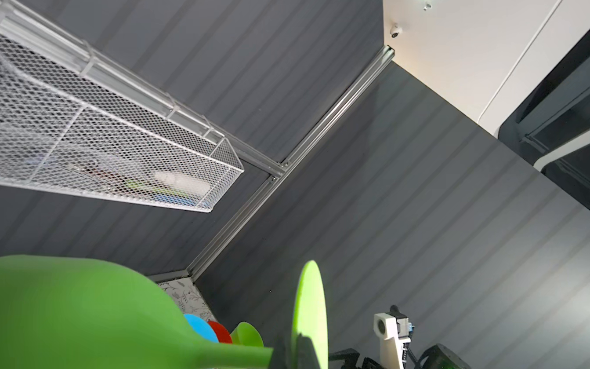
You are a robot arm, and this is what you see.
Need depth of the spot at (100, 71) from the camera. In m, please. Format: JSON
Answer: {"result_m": 0.374}
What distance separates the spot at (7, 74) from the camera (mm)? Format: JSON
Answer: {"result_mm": 228}
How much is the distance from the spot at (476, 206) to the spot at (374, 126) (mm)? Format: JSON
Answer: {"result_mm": 346}
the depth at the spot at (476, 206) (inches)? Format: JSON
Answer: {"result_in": 31.2}
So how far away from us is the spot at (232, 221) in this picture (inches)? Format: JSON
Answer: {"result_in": 39.6}
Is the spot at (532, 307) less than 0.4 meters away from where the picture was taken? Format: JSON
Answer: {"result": false}
